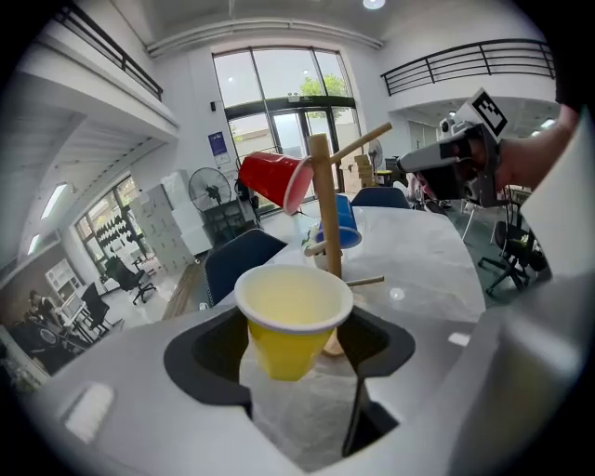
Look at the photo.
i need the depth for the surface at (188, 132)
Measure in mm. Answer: Maybe 2059 millimetres.
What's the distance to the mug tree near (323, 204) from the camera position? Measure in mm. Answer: It's 155 millimetres away.
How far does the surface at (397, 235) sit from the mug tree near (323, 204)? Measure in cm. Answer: I get 50.0 centimetres.
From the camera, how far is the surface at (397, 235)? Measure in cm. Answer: About 47.9 centimetres.
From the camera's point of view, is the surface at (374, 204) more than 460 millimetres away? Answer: yes
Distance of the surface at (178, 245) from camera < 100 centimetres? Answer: no
